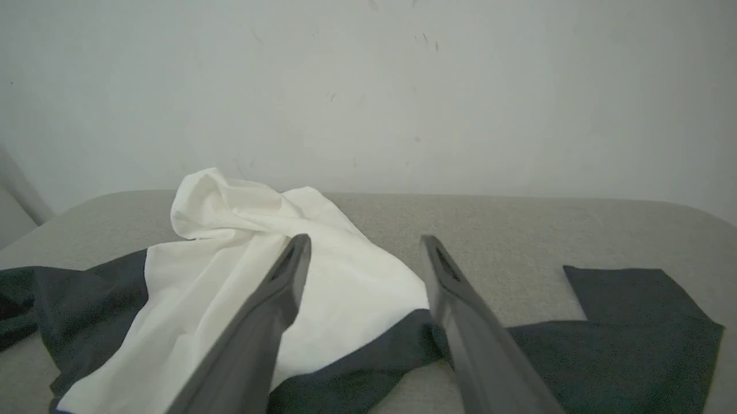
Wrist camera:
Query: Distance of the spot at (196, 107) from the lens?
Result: Roughly 57.1 centimetres from the viewpoint.
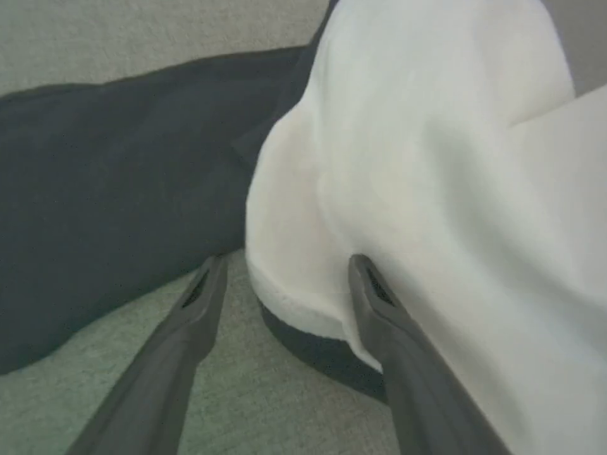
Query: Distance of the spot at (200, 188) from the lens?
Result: Roughly 13.7 centimetres from the viewpoint.
